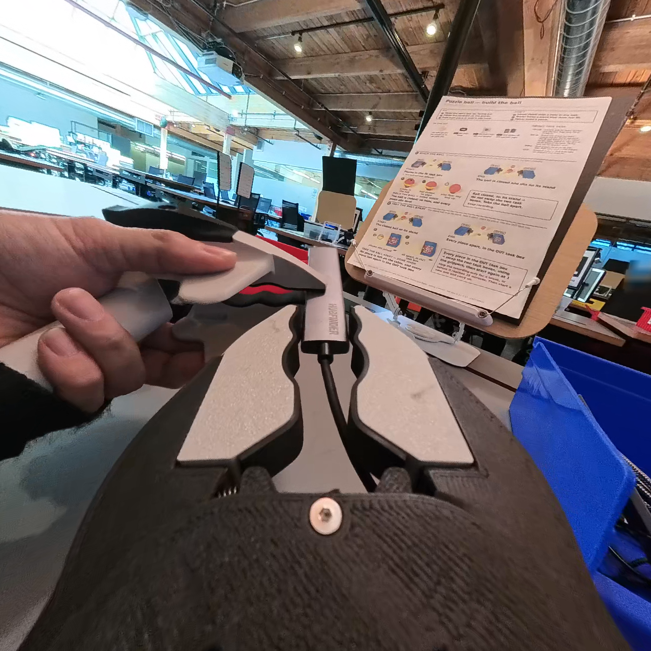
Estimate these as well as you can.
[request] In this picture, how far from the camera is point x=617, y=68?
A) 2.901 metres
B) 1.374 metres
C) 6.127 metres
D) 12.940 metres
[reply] A
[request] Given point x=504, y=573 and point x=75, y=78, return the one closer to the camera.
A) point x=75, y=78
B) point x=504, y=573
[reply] B
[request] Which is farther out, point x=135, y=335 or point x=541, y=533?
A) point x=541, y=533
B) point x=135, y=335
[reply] B
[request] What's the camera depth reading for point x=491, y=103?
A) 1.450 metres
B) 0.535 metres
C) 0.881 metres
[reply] B
